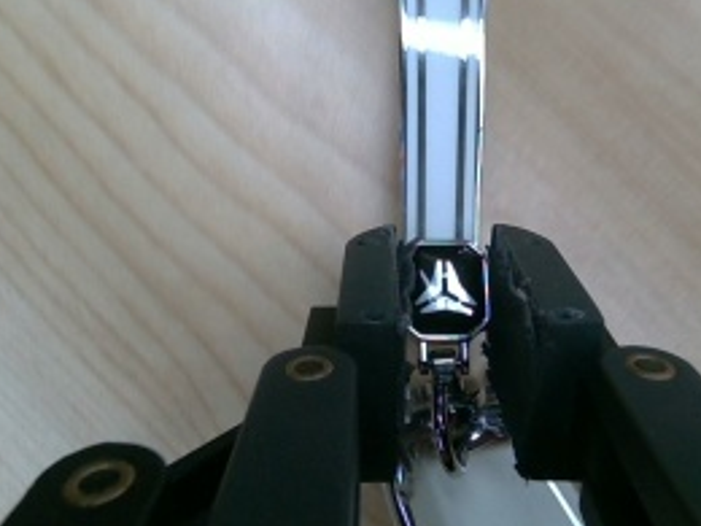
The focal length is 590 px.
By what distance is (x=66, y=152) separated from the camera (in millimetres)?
126

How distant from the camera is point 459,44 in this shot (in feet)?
0.31

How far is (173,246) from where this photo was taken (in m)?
0.12

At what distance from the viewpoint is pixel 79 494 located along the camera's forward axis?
0.191 ft

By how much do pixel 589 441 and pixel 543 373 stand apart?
0.01 m

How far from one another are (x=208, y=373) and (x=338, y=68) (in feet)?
0.23

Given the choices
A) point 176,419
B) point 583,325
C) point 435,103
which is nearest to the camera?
point 583,325

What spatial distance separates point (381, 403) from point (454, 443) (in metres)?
0.02

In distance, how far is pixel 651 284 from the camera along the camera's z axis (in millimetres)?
123

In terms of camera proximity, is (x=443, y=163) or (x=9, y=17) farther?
(x=9, y=17)

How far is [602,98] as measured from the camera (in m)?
0.13

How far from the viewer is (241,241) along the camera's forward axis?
0.12 metres

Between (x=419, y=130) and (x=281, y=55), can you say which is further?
(x=281, y=55)

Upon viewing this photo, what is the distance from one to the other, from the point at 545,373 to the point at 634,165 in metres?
0.07

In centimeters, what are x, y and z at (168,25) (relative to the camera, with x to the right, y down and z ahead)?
(-3.9, -5.2, 12.9)

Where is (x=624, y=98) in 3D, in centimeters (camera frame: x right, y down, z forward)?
(6.2, -3.7, 12.7)

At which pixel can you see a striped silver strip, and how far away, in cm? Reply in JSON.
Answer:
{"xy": [443, 125], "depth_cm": 9.7}

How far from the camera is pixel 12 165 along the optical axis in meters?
0.13
